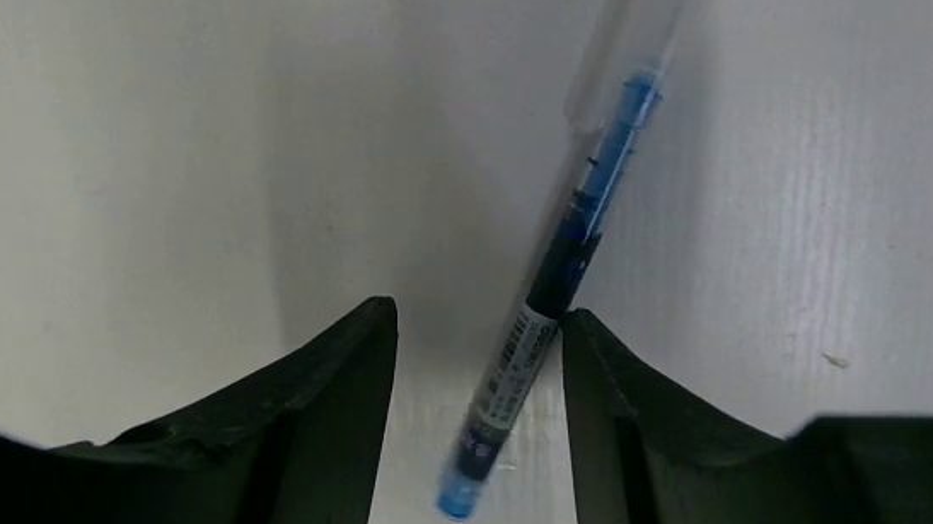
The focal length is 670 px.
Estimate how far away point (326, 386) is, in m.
0.095
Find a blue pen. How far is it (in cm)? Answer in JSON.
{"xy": [497, 401], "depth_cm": 16.1}
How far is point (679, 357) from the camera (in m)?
0.159
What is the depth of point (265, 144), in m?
0.146
